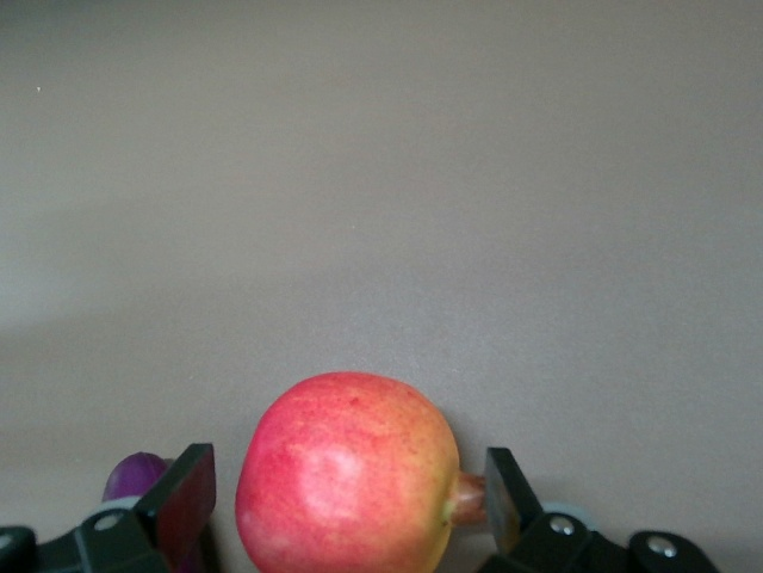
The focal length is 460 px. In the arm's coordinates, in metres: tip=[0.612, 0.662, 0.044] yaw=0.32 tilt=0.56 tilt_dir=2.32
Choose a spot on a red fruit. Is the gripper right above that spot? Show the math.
Red fruit: at (351, 486)
Going straight down, the gripper lands at: (354, 456)
Error right in the picture ≈ 0.005 m
Error up in the picture ≈ -0.009 m
Picture right, in the arm's axes = (cos(yaw), sin(yaw)) = (cos(0.32), sin(0.32)) = (0.949, 0.315)
Picture up, in the arm's axes = (-sin(yaw), cos(yaw)) = (-0.315, 0.949)
Move = error right × picture right + error up × picture up = 0.005 × (0.949, 0.315) + (-0.009) × (-0.315, 0.949) = (0.008, -0.007) m
Goal = tip + move = (0.612, 0.662) + (0.008, -0.007) = (0.620, 0.655) m
Distance to move = √(0.008² + (-0.007)²) = 0.011 m
Lined up (within 0.02 m)? 0.011 < 0.02, so yes
